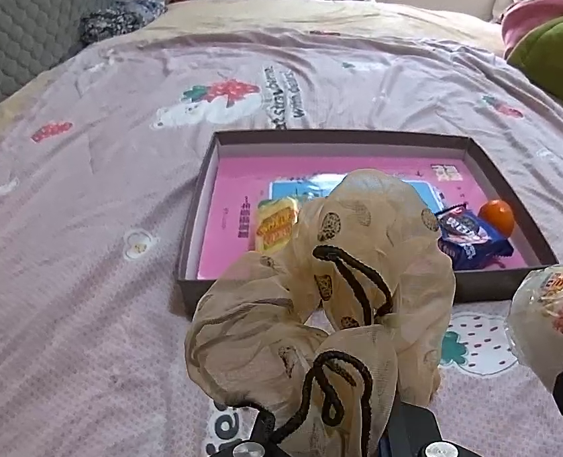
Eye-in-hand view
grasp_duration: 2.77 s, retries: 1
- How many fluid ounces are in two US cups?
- 16 fluid ounces
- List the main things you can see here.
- scrunchie, open box, yellow packet, blue packet, small orange-red fruit, patterned bedding
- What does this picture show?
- A gripper holds a sheer beige scrunchie with dark trim above a bed, in front of a shallow box with a pink bottom and a few small items in it.
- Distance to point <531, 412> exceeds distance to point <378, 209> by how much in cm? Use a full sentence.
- Along the optical axis, point <531, 412> is offset behind point <378, 209> by 9.7 cm.
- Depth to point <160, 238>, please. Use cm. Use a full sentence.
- In this image, the depth of point <160, 238> is roughly 35.0 cm.
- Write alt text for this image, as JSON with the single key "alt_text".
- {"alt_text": "A sheer beige scrunchie held in front of a shallow box of small items on a pink strawberry-print bedsheet"}
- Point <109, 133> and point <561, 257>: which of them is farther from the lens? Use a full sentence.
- Of point <109, 133> and point <561, 257>, the one with the larger depth is point <109, 133>.
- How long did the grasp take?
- 2.77 s
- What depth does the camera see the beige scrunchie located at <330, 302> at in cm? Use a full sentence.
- The depth of the beige scrunchie located at <330, 302> is 10.2 cm.
